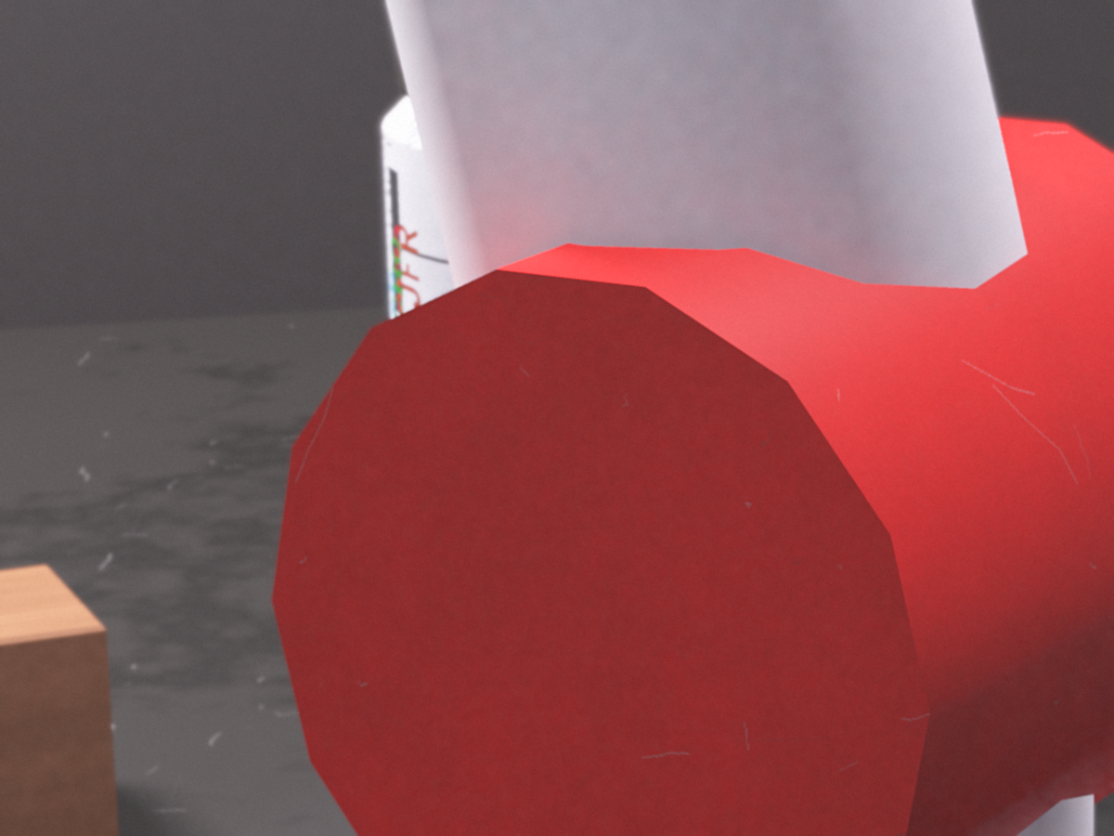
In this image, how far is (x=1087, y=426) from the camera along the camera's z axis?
50.4cm

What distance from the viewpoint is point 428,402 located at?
49.9cm

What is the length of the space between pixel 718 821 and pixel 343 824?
30.1 cm

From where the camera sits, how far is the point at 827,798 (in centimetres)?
48.1

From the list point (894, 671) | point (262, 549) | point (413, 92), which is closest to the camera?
point (894, 671)

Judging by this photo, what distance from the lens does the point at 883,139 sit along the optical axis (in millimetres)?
499

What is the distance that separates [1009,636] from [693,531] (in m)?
0.035

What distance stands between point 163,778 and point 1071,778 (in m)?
0.323

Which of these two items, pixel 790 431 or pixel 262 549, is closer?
pixel 790 431

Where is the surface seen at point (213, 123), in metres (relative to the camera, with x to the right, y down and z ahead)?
(-0.094, -0.081, 1.263)

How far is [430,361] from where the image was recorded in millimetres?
498

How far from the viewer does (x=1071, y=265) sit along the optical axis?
52.0cm

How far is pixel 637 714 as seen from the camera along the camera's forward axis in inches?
19.41

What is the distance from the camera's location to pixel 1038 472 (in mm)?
494

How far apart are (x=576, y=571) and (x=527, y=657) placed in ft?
0.042

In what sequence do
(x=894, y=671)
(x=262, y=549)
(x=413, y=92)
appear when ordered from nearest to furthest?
(x=894, y=671)
(x=413, y=92)
(x=262, y=549)

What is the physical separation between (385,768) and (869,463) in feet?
0.245

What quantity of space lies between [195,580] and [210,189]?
14.05 inches

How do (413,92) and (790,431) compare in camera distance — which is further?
(413,92)

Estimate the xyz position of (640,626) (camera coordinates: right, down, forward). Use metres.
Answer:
(0.009, 0.022, 0.490)

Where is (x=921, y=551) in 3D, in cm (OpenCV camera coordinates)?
(3.8, 1.4, 47.3)

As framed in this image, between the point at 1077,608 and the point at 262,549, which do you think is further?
the point at 262,549

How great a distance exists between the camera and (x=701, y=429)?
47.9 cm
